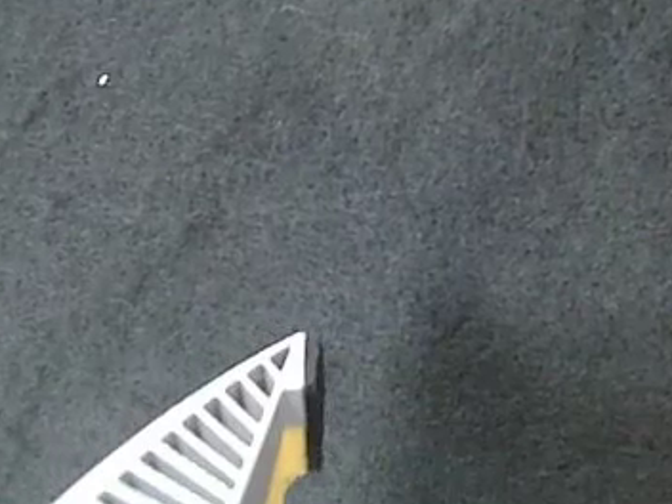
Q: What's the depth of pixel 539,210 in this frame (cm)?
A: ~14.0 cm
Q: Estimate the distance that separates pixel 499,16 and the black counter @ 340,6. Give it in cm.
A: ~2.8 cm
Q: Based on this photo, what's the distance between pixel 132,350 and pixel 533,338 (cm)?
A: ~7.1 cm
